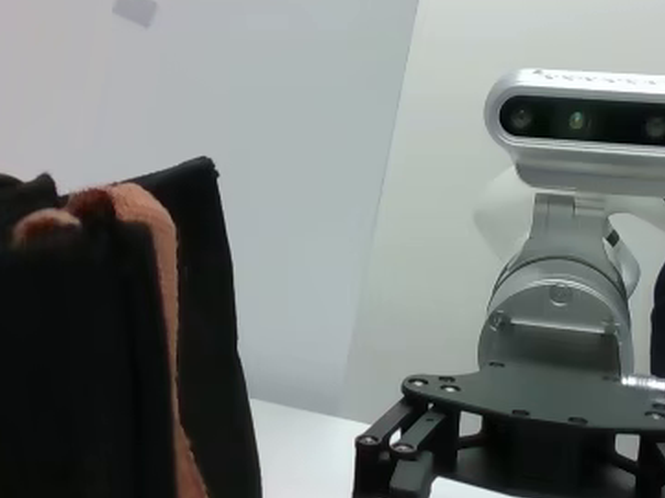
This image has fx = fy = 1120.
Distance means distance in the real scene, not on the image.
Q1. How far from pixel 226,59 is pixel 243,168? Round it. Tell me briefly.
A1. About 8 cm, straight-line.

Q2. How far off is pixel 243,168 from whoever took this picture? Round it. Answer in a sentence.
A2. It's 84 cm away.

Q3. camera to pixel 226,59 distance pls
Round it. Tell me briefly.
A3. 83 cm or so.

